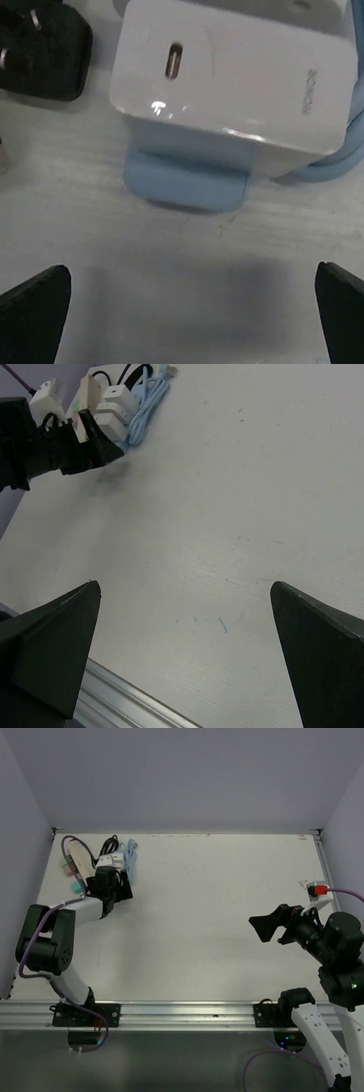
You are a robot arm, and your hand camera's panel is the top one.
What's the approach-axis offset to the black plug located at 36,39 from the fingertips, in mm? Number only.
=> 68
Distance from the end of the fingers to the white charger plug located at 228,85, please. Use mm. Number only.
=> 71
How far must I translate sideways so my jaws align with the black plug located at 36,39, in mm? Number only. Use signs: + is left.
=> 57
